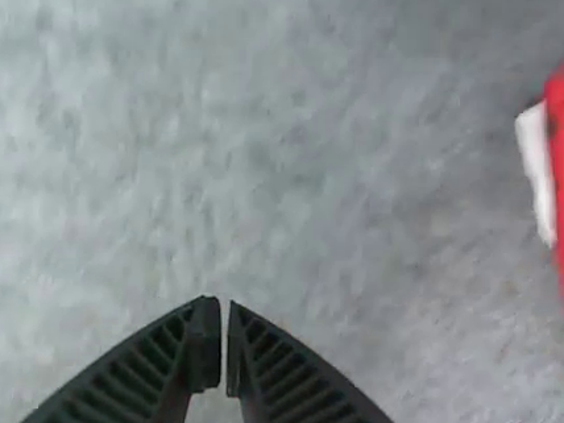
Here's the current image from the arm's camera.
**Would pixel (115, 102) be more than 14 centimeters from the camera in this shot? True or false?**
True

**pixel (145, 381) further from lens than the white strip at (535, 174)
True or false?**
False

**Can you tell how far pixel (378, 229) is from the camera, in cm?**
Around 23.4 centimeters

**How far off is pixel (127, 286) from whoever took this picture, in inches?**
Around 9.3 inches

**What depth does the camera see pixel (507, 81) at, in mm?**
Around 216 millimeters

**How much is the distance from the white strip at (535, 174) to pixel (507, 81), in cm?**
Around 3.7 centimeters

